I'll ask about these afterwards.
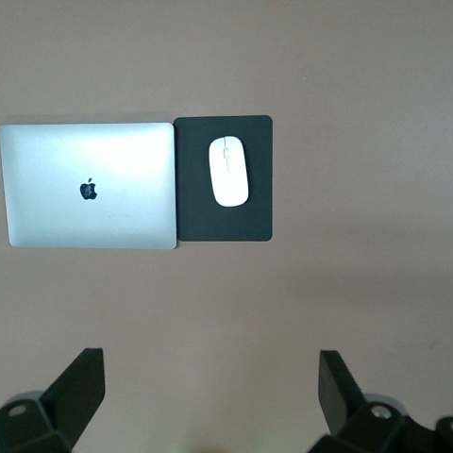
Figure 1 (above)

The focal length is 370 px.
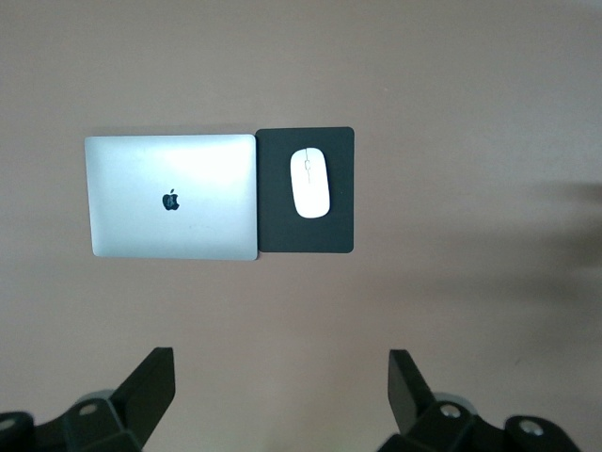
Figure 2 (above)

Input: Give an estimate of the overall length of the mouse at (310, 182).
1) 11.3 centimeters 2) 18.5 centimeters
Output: 1
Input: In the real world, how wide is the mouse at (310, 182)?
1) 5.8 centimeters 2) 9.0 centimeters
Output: 1
